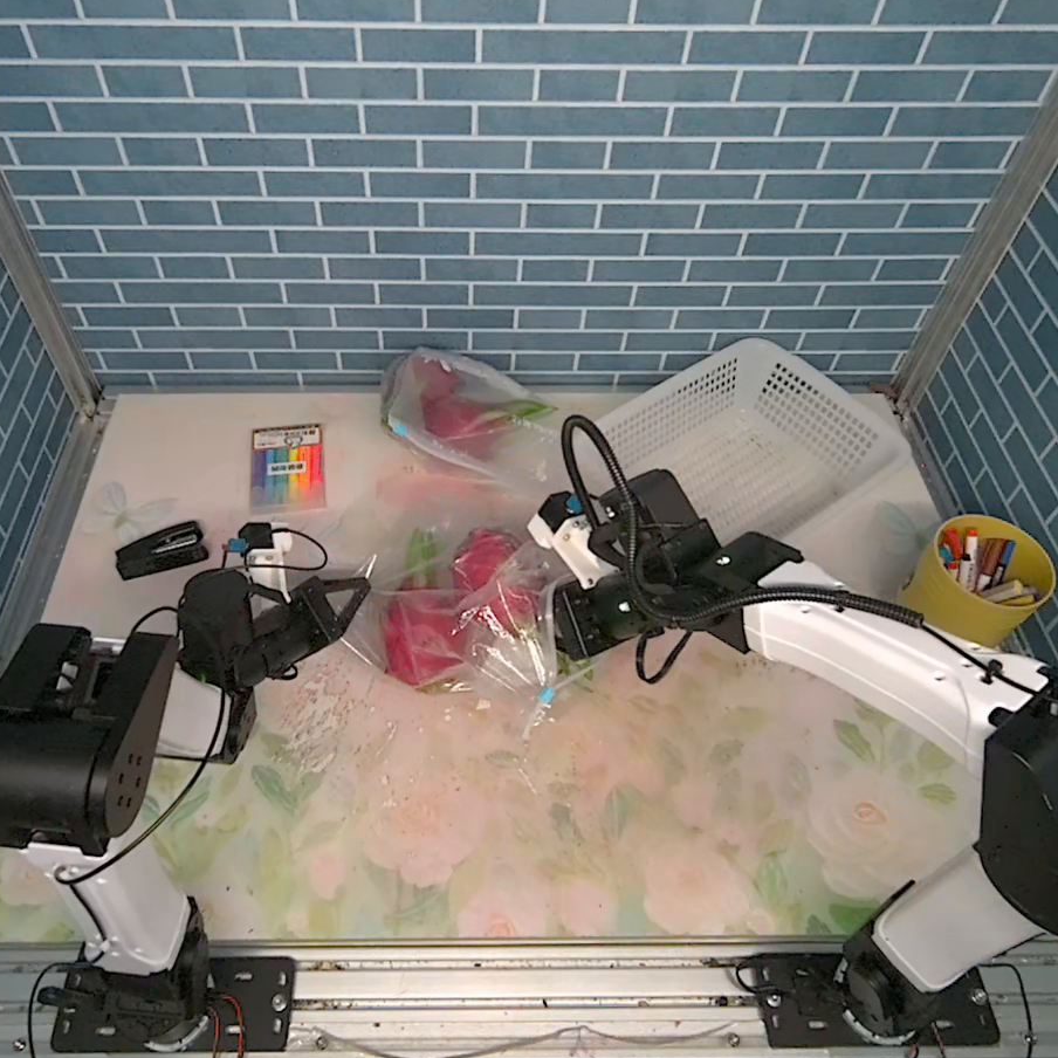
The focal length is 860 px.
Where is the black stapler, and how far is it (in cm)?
(178, 545), 104.1 cm
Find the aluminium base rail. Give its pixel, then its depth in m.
(416, 1055), 0.733 m
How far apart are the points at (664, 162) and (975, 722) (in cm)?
72.1
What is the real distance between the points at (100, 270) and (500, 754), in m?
0.780
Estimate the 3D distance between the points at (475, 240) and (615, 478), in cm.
50.9
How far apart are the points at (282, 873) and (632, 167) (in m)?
0.842
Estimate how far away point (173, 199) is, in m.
1.031
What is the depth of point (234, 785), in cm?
88.0
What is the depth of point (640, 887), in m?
0.821
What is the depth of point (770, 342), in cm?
116.0
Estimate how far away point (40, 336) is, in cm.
115.5
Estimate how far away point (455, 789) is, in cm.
87.8
